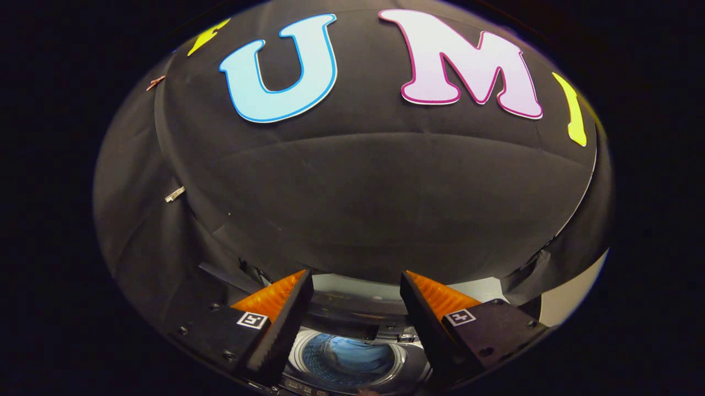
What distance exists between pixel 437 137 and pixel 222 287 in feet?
4.45

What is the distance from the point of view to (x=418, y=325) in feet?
0.29

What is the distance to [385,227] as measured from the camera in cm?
49.5

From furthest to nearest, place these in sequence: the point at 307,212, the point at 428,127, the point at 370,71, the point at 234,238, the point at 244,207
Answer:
the point at 234,238 → the point at 244,207 → the point at 307,212 → the point at 428,127 → the point at 370,71

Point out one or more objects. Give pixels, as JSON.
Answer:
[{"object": "washing machine", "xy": [352, 357]}]

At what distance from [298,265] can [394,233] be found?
0.51 metres

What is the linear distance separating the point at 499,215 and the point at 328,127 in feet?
1.68

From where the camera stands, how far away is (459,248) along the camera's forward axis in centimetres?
50.1

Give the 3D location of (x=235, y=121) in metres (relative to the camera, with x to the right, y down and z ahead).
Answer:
(-0.318, -0.251, 0.342)

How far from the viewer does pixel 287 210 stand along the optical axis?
0.52 metres

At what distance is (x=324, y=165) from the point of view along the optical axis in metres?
0.40

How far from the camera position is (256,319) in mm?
63

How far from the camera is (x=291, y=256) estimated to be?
0.71 meters

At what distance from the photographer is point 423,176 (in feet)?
1.23

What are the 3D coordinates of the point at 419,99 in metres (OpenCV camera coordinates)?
(0.117, -0.228, 0.267)

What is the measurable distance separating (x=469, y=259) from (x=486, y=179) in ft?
1.20

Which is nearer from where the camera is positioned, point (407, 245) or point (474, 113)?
point (474, 113)

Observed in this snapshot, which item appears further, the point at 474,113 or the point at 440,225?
the point at 440,225
